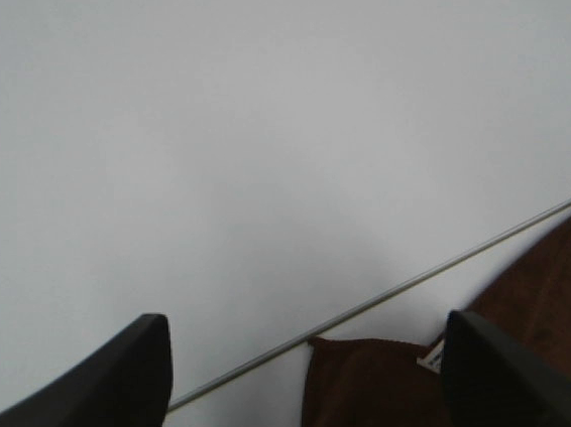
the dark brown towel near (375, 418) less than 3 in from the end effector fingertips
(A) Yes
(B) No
(B)
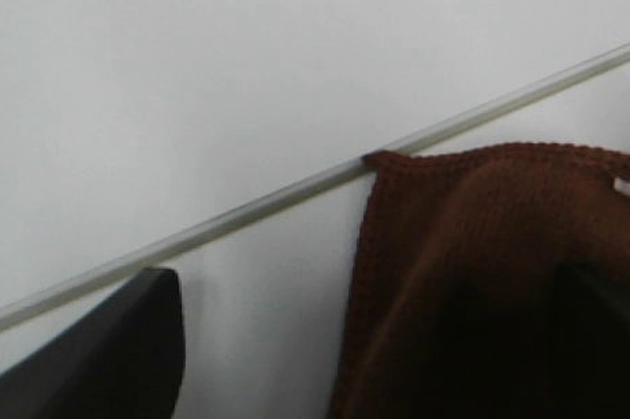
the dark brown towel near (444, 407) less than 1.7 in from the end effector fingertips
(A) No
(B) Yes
(B)
